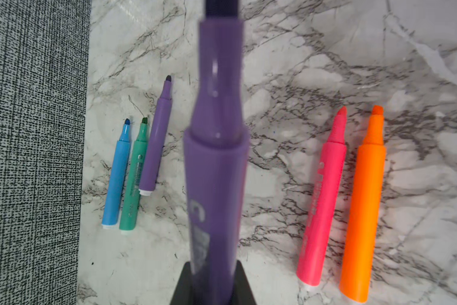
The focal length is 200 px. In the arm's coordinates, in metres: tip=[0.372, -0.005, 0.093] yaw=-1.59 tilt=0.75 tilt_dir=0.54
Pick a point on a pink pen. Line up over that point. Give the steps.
Pink pen: at (321, 209)
Where the gripper would land: (256, 233)
Error right in the picture ≈ 0.050 m
Error up in the picture ≈ 0.021 m
Picture right, in the arm's axes = (cos(yaw), sin(yaw)) = (cos(-1.59), sin(-1.59)) = (-0.019, -1.000)
Picture up, in the arm's axes = (-sin(yaw), cos(yaw)) = (1.000, -0.019)
Move = error right · picture right + error up · picture up = 0.050 · (-0.019, -1.000) + 0.021 · (1.000, -0.019) = (0.020, -0.050) m
Goal = tip + move = (0.372, -0.005) + (0.020, -0.050) = (0.392, -0.055) m
Distance to move = √(0.020² + (-0.050)²) = 0.054 m
Already lined up (within 0.02 m)? 0.054 ≥ 0.02, so no
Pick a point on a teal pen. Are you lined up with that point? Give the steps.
Teal pen: at (134, 177)
Where the gripper would land: (256, 233)
Error right in the picture ≈ -0.130 m
Error up in the picture ≈ 0.047 m
Picture right, in the arm's axes = (cos(yaw), sin(yaw)) = (cos(-1.59), sin(-1.59)) = (-0.019, -1.000)
Picture up, in the arm's axes = (-sin(yaw), cos(yaw)) = (1.000, -0.019)
Move = error right · picture right + error up · picture up = -0.130 · (-0.019, -1.000) + 0.047 · (1.000, -0.019) = (0.049, 0.129) m
Goal = tip + move = (0.372, -0.005) + (0.049, 0.129) = (0.421, 0.124) m
Distance to move = √(0.049² + 0.129²) = 0.138 m
Lined up (within 0.02 m)? 0.138 ≥ 0.02, so no
